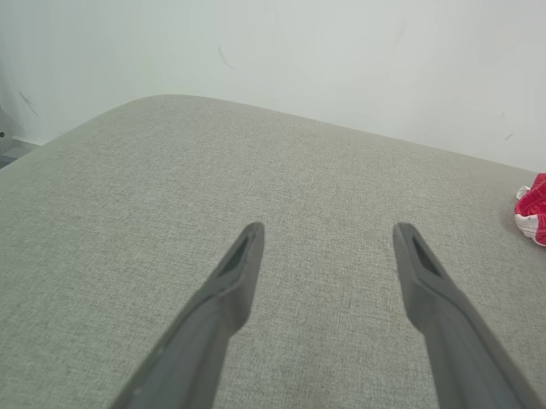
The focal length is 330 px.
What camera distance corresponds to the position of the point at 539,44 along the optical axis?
0.468m

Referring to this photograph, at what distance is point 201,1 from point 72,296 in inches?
21.56

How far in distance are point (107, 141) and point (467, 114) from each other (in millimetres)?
570

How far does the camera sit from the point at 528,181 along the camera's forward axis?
37.0 cm

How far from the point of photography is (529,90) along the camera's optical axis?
0.507 metres

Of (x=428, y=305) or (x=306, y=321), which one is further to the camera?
(x=306, y=321)

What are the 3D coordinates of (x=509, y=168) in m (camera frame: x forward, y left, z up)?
(0.402, -0.321, 0.049)

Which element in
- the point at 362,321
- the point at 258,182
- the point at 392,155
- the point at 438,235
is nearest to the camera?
the point at 362,321

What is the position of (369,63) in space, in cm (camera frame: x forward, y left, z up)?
(55.6, -17.0, 25.0)

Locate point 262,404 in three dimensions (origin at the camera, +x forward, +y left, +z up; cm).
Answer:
(16.7, 0.5, -10.1)

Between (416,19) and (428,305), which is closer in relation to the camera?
(428,305)

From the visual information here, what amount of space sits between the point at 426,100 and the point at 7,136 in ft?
2.957

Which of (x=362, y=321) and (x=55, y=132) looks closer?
(x=362, y=321)

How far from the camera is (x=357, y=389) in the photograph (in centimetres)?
17.1

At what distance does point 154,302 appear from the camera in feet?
0.674

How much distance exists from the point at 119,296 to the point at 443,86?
0.580 meters

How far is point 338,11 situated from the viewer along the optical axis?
527 mm

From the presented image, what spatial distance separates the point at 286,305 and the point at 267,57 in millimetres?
514

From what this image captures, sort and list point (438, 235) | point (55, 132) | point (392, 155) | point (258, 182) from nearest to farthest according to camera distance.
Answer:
1. point (438, 235)
2. point (258, 182)
3. point (392, 155)
4. point (55, 132)

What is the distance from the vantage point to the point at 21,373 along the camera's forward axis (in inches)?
7.00

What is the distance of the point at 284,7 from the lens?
0.547 m

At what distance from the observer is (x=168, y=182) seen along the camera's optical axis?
0.294 m
